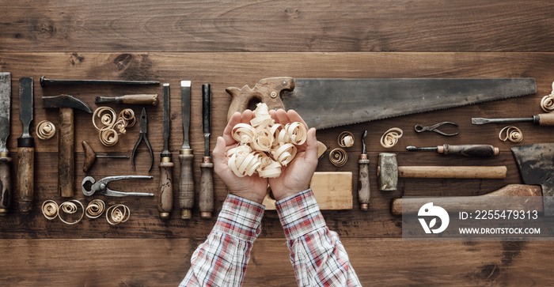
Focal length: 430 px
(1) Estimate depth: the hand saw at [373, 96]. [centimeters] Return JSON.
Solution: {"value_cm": 94.6}
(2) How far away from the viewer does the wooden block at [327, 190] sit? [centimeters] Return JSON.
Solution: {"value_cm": 93.3}
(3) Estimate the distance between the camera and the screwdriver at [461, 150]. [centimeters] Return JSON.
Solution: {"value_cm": 94.5}
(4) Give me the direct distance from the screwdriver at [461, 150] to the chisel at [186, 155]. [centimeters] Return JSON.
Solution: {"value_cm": 60.4}
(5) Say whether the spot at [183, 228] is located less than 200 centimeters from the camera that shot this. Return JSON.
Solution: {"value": true}
